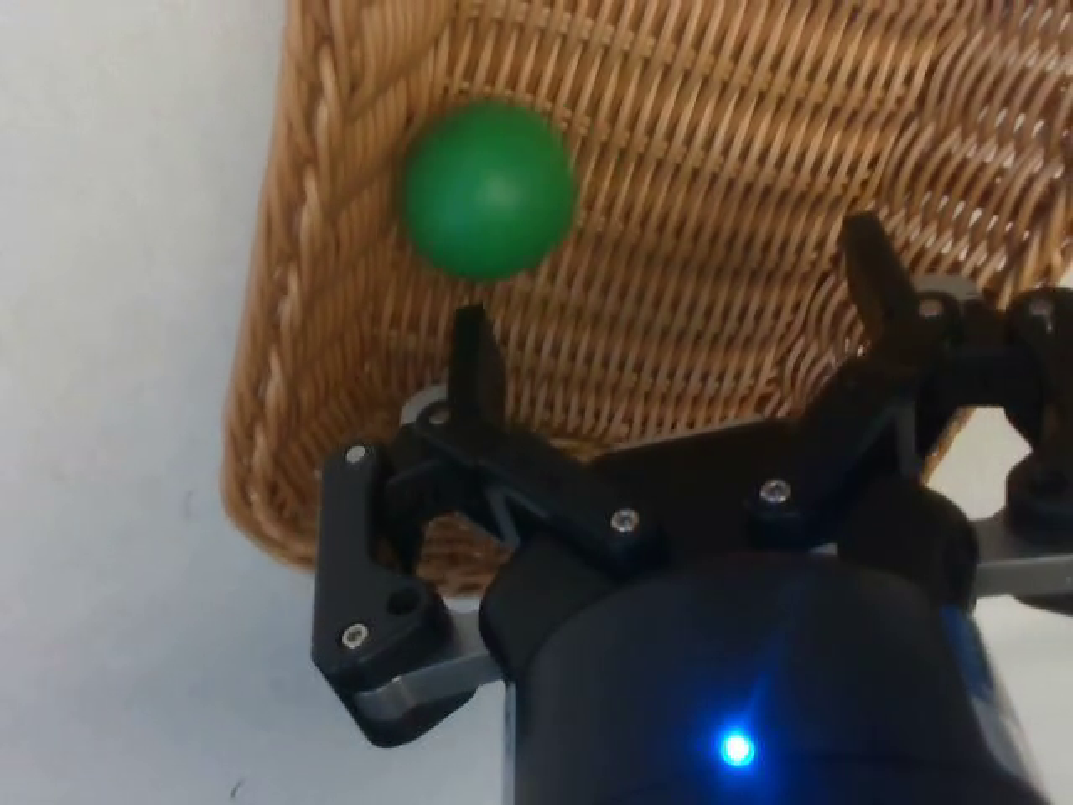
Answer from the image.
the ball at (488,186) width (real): 5 centimeters
